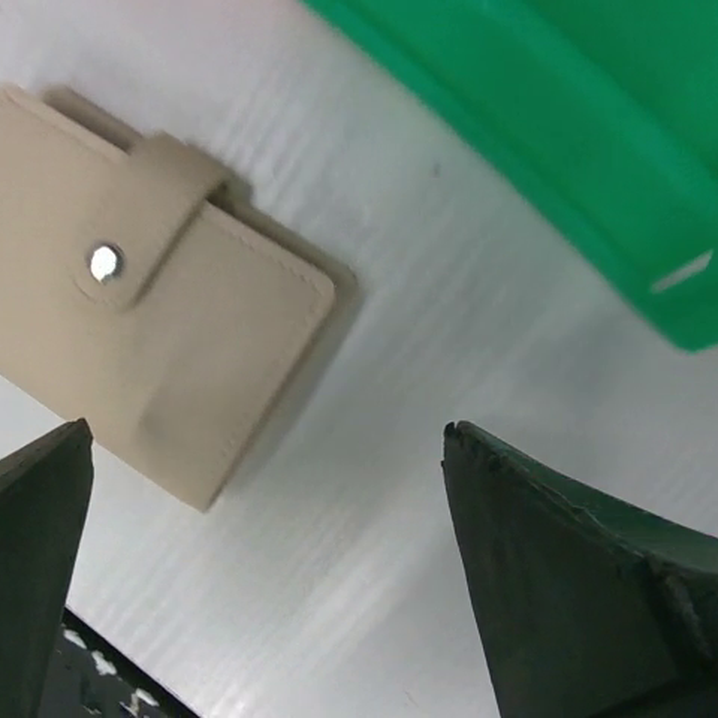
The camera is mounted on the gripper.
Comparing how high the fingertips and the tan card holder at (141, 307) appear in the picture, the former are lower.
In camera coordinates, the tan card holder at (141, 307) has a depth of 17 centimetres.
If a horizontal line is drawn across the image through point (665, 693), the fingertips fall above it.
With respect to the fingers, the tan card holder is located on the left.
